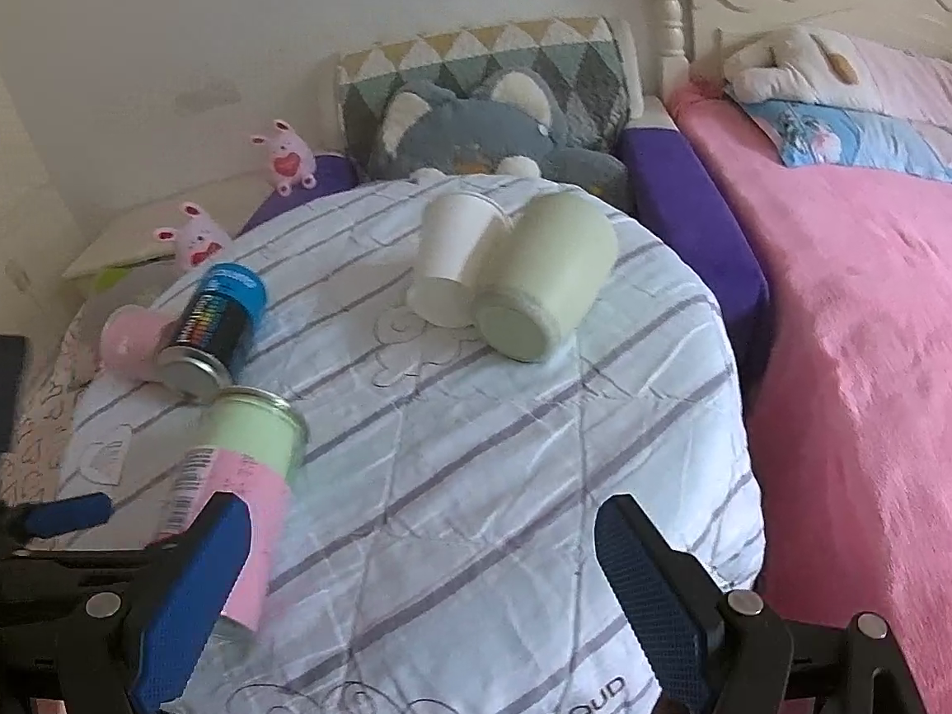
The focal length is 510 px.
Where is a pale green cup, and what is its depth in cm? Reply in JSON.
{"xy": [541, 280], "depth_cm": 29.6}
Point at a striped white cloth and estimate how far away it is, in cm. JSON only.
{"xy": [445, 630], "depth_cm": 21.5}
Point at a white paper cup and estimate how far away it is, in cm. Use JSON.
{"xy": [463, 227], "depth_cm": 35.6}
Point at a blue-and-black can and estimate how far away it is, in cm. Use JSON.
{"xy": [207, 350], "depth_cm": 34.3}
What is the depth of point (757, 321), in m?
0.568
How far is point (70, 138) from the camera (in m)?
1.489
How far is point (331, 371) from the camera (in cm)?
36.9
